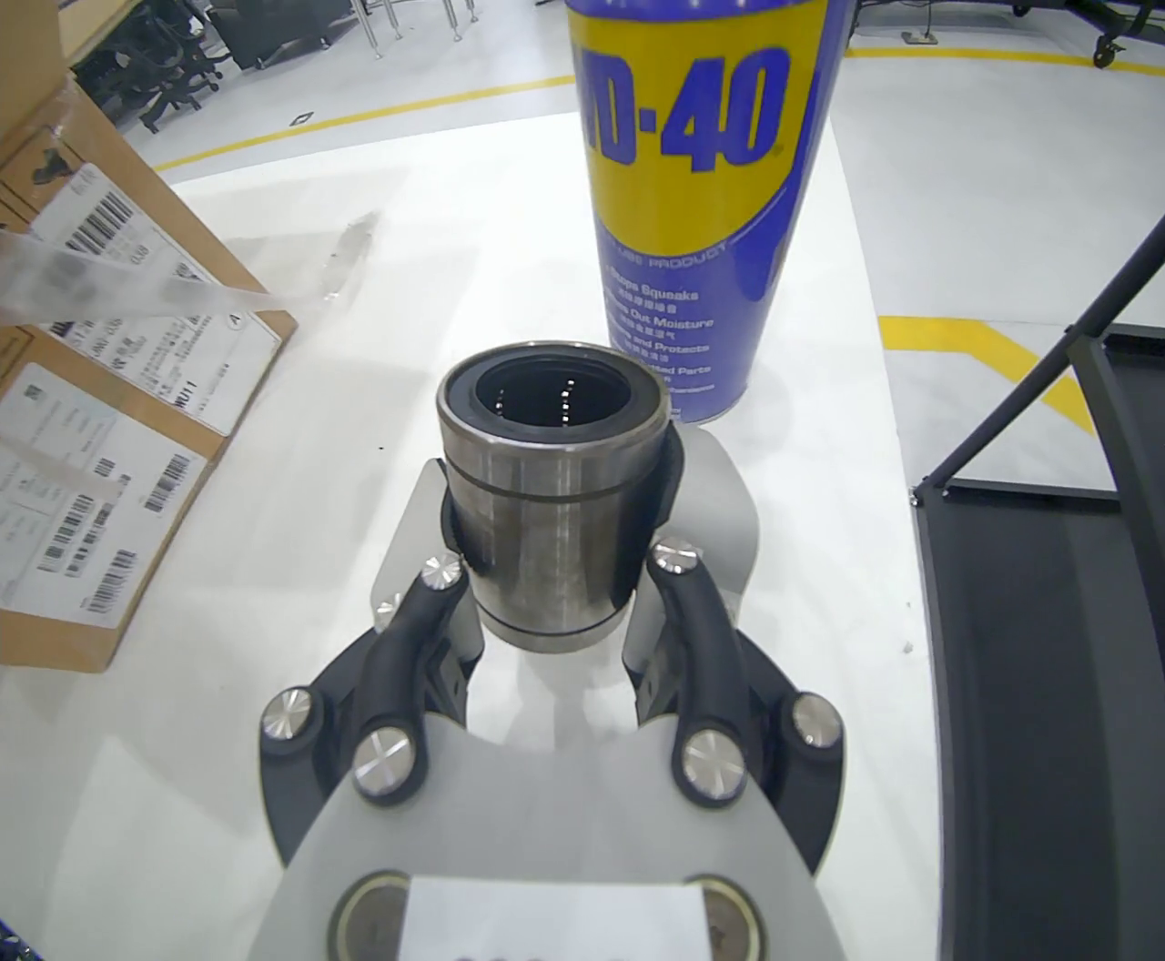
The width across the cylinder at (552, 435) works out to 46 mm.
The longest side of the cylinder at (552, 435) is approximately 80 mm.
Between the cylinder at (552, 435) and the cardboard box at (119, 419), the distance is 243 mm.
